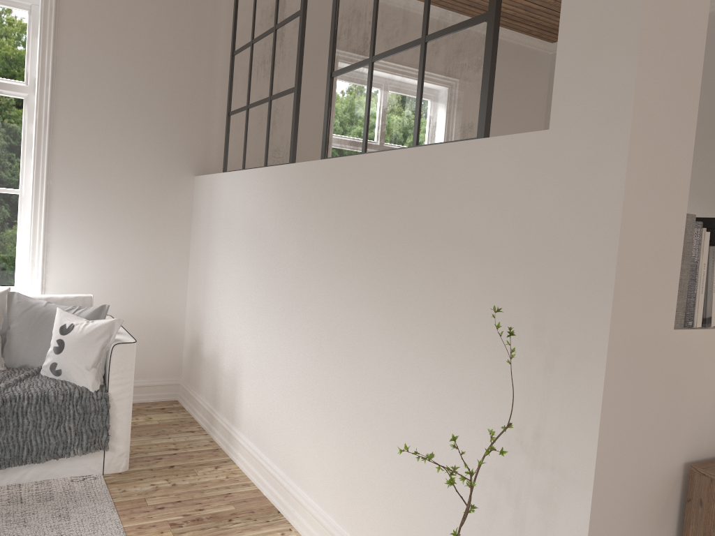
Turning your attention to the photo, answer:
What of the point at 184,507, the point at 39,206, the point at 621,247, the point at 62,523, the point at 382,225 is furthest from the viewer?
the point at 39,206

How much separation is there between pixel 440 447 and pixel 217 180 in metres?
2.46

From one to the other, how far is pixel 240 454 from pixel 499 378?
6.49ft

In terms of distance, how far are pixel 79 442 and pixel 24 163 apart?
1.91 metres

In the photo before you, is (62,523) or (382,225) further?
(62,523)

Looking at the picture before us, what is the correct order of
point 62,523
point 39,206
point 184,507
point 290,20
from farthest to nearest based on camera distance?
point 39,206 > point 290,20 > point 184,507 > point 62,523

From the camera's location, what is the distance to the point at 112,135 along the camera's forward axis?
3900mm

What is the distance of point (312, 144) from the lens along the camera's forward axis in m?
4.60

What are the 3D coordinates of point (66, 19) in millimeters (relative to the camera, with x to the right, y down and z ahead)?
(-1745, -1493, 3714)

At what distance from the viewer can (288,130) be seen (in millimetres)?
3156

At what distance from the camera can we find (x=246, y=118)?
12.1ft

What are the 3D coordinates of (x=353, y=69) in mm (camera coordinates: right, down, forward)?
(-16, -832, 2595)

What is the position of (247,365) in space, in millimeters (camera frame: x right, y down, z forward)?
(-567, 502, 3190)

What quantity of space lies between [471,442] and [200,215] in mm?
2807

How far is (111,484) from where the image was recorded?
2853 mm

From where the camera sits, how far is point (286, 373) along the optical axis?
277cm

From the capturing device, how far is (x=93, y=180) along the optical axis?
3.87 m

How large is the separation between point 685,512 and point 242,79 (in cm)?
324

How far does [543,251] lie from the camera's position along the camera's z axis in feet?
4.93

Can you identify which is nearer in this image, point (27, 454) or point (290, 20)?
point (27, 454)

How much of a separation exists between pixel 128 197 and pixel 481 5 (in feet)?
9.19

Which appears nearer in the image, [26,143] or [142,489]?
[142,489]

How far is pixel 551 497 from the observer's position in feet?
4.76
